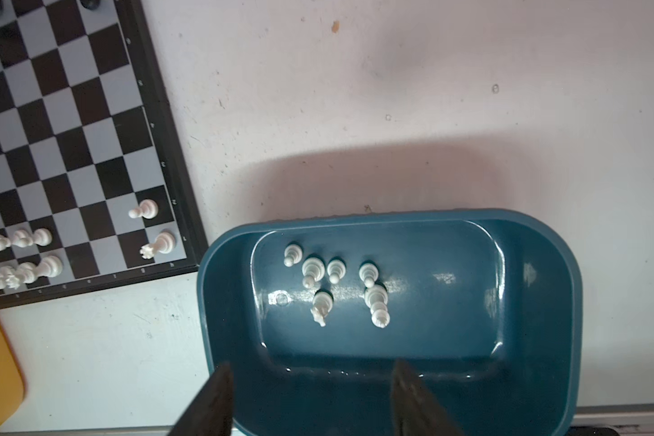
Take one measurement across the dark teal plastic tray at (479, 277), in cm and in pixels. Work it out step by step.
Actual span ≈ 24.2 cm
Edges: (204, 337), (580, 337)
Span in the image = 580 - 204 = 376 px
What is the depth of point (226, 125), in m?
0.263
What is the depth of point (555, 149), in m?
0.221
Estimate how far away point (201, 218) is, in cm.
28.2
